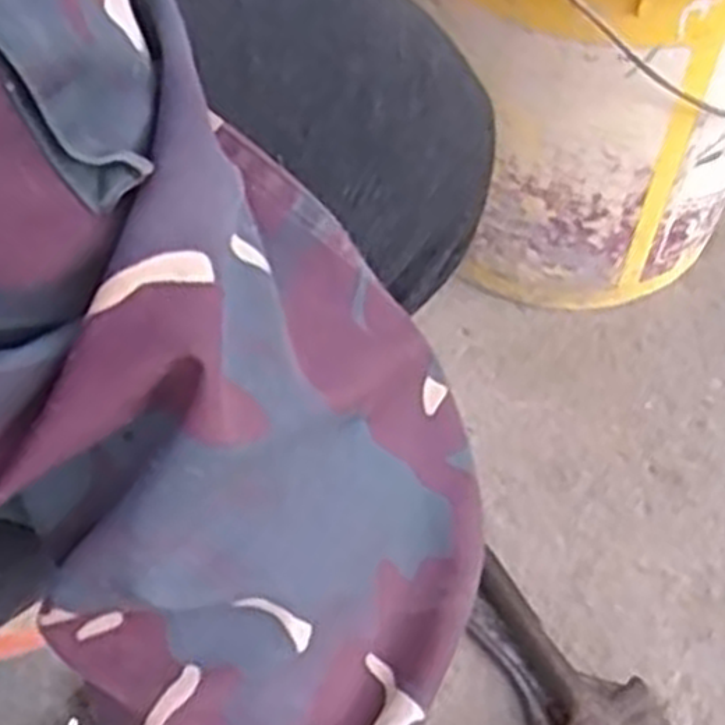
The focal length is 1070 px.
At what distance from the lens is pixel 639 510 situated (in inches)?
27.72

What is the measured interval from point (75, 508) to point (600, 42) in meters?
0.39

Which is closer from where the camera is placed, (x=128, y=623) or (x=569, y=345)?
(x=128, y=623)

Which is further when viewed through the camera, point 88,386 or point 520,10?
point 520,10

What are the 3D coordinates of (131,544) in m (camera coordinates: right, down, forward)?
(-0.054, 0.043, 0.270)

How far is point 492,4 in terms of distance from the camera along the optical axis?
57.6 centimetres

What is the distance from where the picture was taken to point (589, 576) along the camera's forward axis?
2.224 feet

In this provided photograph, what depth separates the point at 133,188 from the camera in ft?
0.85

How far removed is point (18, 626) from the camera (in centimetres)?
61.0

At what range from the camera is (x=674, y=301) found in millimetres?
786

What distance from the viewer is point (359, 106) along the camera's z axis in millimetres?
331

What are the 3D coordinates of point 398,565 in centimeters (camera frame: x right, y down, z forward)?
(1.1, 6.1, 33.2)

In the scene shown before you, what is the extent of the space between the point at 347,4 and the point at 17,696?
437 millimetres

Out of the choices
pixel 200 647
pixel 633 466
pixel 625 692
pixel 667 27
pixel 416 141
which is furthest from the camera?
pixel 633 466

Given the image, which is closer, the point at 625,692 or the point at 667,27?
the point at 667,27

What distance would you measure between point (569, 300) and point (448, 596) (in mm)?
478

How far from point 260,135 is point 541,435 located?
1.450ft

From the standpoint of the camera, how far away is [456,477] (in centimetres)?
34.1

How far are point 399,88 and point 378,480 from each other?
12.3 cm

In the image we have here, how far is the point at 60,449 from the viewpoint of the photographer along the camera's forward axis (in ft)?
0.86

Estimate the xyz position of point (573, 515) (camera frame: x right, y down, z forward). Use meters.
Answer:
(0.138, 0.099, 0.702)

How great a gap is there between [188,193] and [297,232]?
0.254 feet

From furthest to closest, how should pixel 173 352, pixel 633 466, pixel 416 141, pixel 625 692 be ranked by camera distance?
1. pixel 633 466
2. pixel 625 692
3. pixel 416 141
4. pixel 173 352
